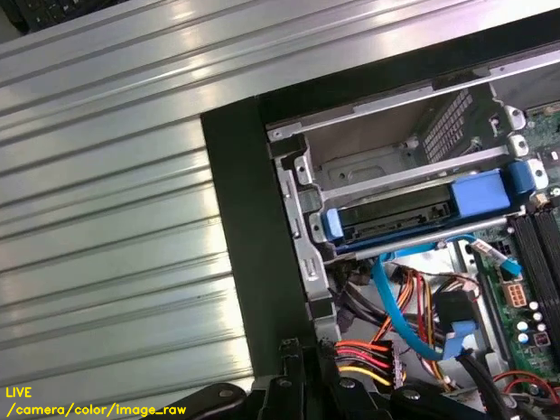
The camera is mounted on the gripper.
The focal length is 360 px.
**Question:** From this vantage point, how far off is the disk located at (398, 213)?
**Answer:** Depth: 208 millimetres.

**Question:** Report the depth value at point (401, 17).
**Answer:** About 389 millimetres.

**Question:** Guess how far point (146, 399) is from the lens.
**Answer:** Somewhere near 361 millimetres.

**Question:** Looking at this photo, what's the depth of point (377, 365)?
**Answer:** I'd say 169 millimetres.

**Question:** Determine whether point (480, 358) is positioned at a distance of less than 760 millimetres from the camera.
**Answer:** yes

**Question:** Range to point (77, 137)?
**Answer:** Somewhere near 419 millimetres.

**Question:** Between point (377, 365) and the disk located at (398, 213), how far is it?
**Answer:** 85 millimetres

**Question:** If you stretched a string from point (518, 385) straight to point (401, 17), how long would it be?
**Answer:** Roughly 380 millimetres in a straight line.

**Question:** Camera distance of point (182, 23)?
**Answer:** Depth: 422 millimetres.

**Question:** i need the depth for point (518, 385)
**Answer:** 313 millimetres, roughly.

